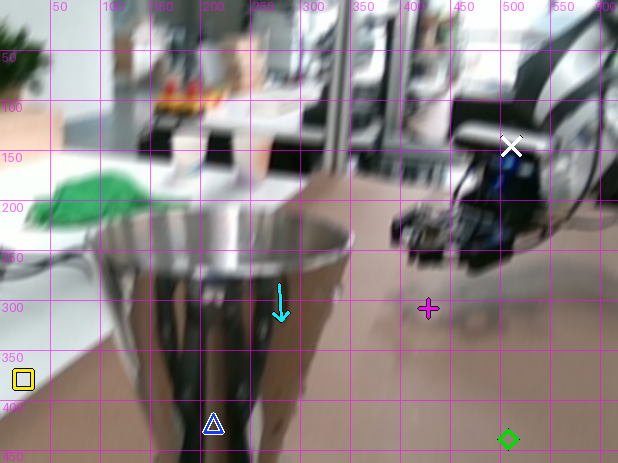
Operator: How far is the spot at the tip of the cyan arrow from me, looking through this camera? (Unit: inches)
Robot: 4
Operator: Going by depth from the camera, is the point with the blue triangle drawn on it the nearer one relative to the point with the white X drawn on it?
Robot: Yes.
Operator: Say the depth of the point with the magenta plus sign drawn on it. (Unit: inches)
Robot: 31
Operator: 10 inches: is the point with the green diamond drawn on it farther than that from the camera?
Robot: Yes.
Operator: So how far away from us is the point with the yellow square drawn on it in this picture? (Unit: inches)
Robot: 23
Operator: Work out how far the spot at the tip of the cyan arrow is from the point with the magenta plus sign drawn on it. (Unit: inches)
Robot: 27
